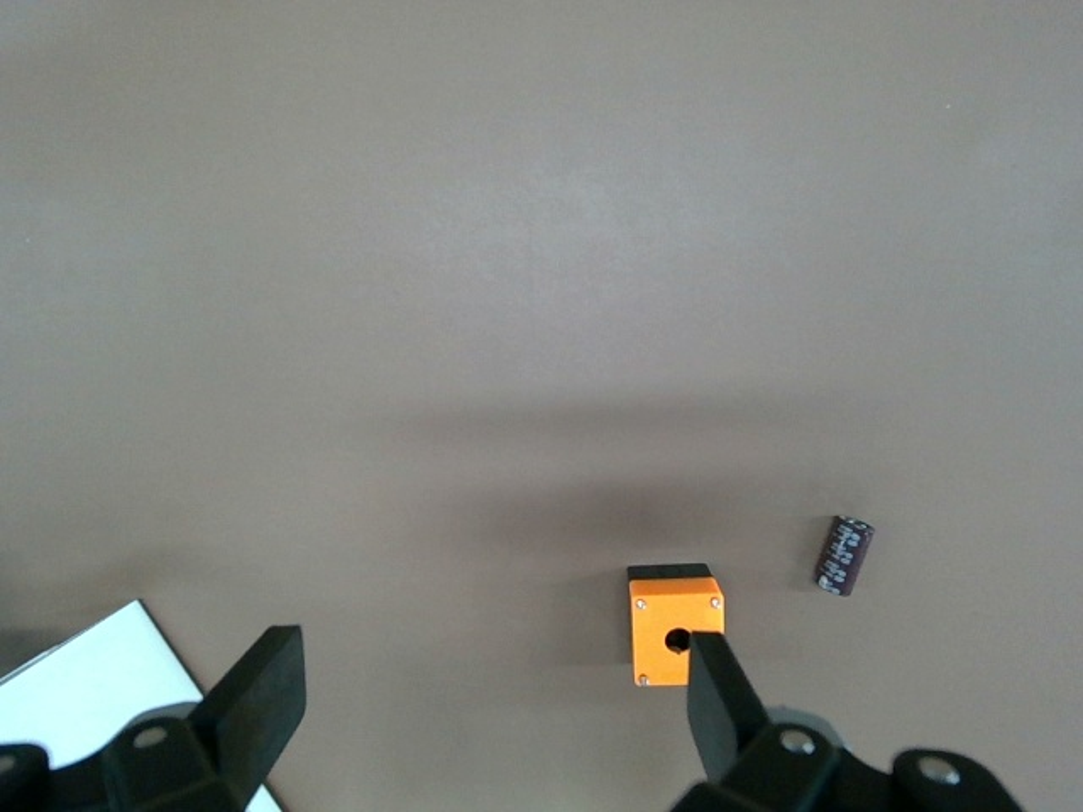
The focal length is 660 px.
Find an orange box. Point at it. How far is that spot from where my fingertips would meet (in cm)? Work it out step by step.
Where the fingertips would meet: at (502, 647), depth ≈ 16.4 cm
Orange box: at (674, 599), depth ≈ 52.0 cm
Ahead = object depth - fingertip depth = 52.0 - 16.4 = 35.6 cm
Right of the fingertips ≈ 11.3 cm
Down from the fingertips ≈ 9.2 cm
Distance = √(ahead² + right² + down²) = √(35.6² + 11.3² + 9.2²) = 38.5 cm
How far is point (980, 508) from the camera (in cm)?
55.4
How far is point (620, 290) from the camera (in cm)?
54.1
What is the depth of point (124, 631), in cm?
57.7
